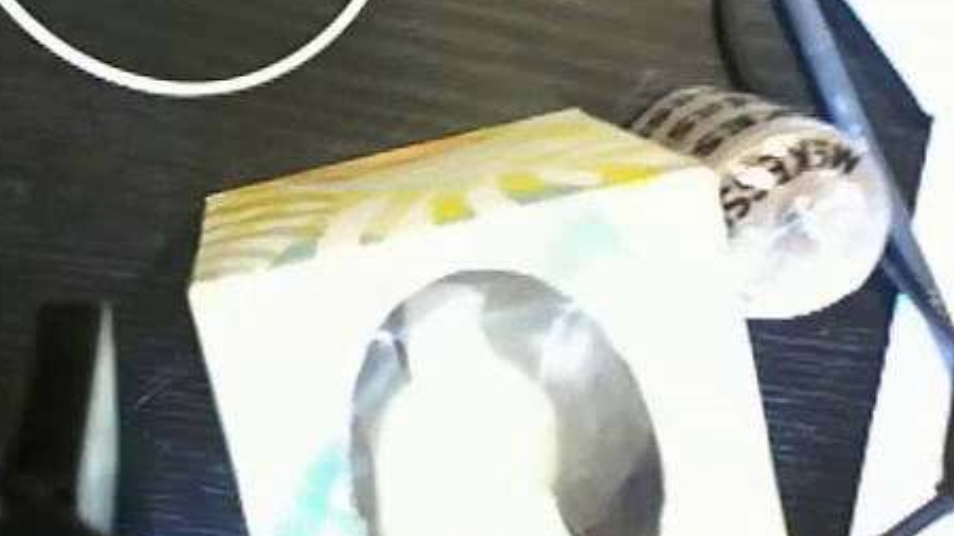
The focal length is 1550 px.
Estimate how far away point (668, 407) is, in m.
0.33
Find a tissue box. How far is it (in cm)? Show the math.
Pixel: (461, 289)
Opposite edges: (239, 481), (754, 365)
Apparent size = sqrt((754 - 239)**2 + (481 - 365)**2) = 528 px
Physical size ~ 11.2 cm
Distance = focal length * physical size / apparent size = 1550 * 11.2 / 528 = 32.9 cm
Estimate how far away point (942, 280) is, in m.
0.46
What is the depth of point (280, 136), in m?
0.46
